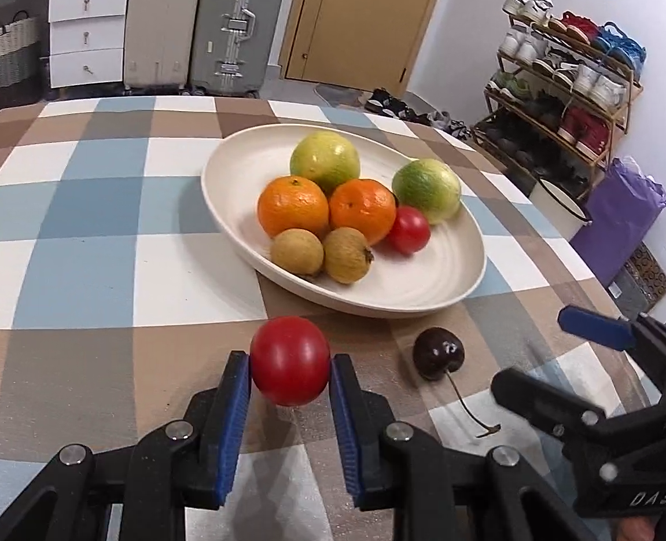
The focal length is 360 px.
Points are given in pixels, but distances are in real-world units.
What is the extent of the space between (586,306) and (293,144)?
0.36 metres

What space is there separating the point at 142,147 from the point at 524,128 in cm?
190.5

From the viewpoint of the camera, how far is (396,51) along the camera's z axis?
91.50 inches

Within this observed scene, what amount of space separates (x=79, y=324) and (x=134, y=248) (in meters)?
0.07

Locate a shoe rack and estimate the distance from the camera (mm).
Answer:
(565,82), 1180 mm

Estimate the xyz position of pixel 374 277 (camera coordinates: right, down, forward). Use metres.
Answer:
(0.029, 0.005, 0.243)

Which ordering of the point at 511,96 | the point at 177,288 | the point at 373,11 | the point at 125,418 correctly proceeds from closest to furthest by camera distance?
the point at 125,418
the point at 177,288
the point at 511,96
the point at 373,11

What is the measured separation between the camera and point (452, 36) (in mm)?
2130

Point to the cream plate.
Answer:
(464,279)

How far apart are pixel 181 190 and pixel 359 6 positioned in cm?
249.4

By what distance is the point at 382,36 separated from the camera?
7.207 feet

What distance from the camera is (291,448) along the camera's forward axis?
0.15 meters

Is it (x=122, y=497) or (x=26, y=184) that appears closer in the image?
(x=122, y=497)

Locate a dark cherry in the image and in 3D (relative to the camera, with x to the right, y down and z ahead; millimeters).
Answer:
(438, 352), at (59, 45, 188)

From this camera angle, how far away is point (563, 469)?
0.574ft

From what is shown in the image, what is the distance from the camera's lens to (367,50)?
2.25m

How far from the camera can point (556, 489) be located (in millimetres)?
163

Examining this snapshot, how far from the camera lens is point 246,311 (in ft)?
0.64

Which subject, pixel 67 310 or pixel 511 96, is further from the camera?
pixel 511 96

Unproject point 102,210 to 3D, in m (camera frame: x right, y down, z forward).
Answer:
(-0.162, -0.044, 0.212)

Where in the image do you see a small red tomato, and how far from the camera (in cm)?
(290, 368), 11.6 cm
